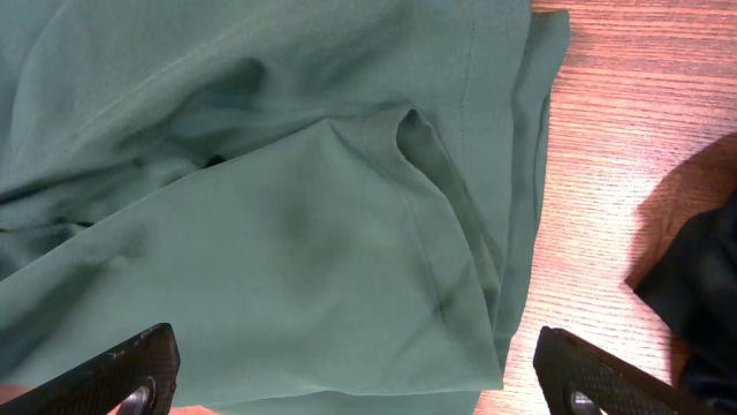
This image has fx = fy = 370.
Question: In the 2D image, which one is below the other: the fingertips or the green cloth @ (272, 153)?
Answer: The fingertips appear below the green cloth @ (272, 153) in the 2D image.

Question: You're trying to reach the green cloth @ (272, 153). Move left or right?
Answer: Left, that's it.

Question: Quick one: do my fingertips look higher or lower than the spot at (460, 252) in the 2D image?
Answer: In the 2D image, the fingertips appear lower than the spot at (460, 252).

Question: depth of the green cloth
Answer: Roughly 18.1 cm from the viewpoint.

